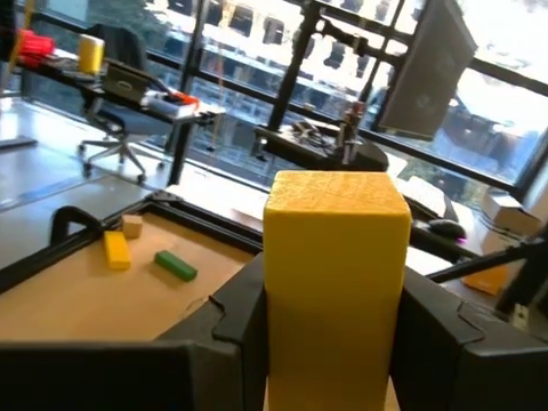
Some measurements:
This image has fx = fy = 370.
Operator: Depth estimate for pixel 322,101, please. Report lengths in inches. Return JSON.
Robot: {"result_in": 130.3}
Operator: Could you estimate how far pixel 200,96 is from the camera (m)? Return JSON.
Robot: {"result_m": 3.557}
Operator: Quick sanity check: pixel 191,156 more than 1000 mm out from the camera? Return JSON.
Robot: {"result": true}
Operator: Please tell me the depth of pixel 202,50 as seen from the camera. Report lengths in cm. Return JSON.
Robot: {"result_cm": 344.3}
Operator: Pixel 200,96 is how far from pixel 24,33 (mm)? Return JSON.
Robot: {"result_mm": 1604}
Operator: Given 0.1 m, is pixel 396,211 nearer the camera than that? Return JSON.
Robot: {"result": true}
